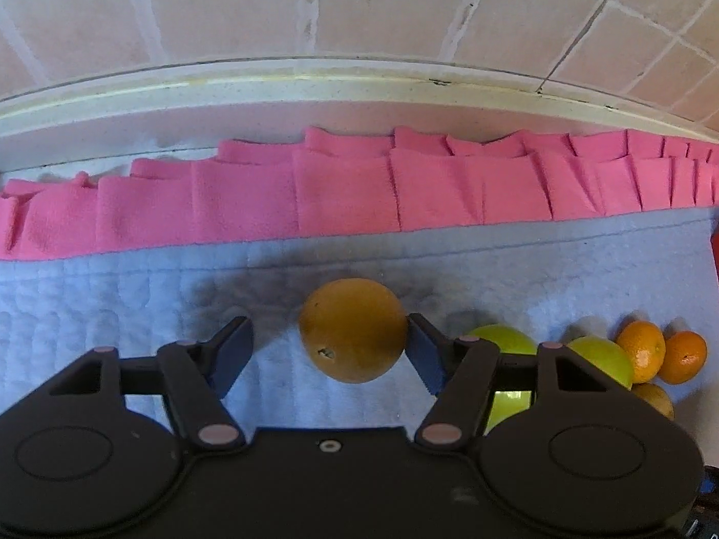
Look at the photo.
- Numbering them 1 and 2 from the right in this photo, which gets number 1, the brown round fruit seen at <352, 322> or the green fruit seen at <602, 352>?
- the green fruit
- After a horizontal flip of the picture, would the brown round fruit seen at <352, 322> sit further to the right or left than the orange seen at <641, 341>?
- right
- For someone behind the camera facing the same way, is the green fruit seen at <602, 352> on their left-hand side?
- no
